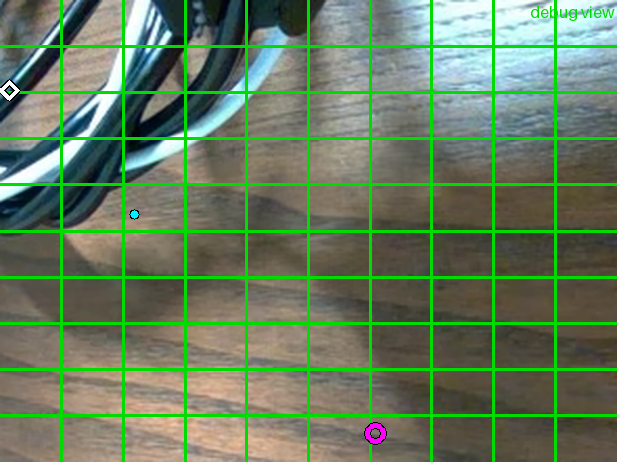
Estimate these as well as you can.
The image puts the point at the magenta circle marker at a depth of 12 centimetres.
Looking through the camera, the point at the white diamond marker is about 13 centimetres away.
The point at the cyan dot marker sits 15 centimetres from the camera.
